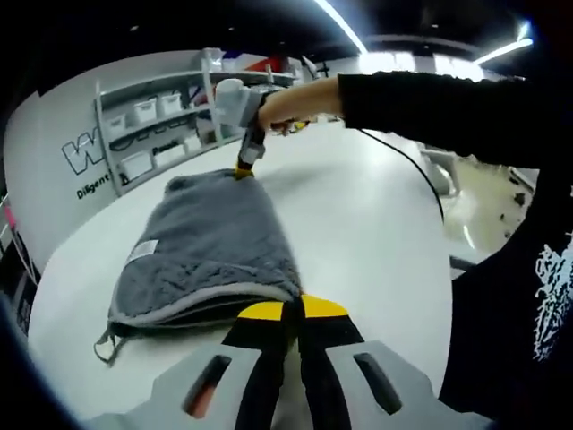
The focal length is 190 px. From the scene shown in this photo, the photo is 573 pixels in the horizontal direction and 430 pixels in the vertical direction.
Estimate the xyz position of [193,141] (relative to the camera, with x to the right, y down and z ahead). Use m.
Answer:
(-1.376, -1.046, 2.341)

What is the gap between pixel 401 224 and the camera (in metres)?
0.18

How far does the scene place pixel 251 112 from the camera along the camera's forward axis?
257 millimetres

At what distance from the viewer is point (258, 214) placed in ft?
0.69

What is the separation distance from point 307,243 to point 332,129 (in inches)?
36.31

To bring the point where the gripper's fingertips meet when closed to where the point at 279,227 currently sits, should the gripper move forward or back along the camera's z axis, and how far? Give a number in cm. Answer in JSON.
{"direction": "forward", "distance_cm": 6.8}

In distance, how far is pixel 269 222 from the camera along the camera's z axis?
0.650ft

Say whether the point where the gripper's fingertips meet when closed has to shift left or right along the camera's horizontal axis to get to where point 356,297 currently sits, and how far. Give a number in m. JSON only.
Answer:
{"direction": "right", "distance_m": 0.050}

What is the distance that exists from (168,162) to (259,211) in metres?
2.49

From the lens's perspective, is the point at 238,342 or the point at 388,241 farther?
the point at 388,241

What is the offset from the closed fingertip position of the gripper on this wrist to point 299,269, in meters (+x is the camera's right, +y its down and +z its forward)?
(0.011, -0.004, 0.029)

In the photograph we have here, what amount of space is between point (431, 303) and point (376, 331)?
48 mm

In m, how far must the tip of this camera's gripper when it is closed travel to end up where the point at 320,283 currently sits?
0.03

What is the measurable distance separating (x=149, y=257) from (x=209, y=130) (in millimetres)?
3291

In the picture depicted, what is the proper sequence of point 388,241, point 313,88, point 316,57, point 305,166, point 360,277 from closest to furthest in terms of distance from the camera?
1. point 360,277
2. point 388,241
3. point 313,88
4. point 305,166
5. point 316,57

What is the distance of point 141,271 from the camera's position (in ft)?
0.43

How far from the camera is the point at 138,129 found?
1.37m

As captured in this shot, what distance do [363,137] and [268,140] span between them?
50.1cm

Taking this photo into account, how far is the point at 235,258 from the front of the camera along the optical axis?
14.9 centimetres

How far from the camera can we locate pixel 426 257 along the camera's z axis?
13.0 cm

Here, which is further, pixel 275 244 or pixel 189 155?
pixel 189 155

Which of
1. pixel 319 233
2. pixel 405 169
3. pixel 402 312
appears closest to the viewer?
pixel 402 312

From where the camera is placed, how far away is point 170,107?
165.0 cm

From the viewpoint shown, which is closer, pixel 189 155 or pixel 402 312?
pixel 402 312

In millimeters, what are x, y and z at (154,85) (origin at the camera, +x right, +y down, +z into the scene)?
(-1714, -1627, 1518)

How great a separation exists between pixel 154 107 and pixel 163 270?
7.507 ft

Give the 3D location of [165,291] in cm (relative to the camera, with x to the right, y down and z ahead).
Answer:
(-9.5, 5.9, 11.3)
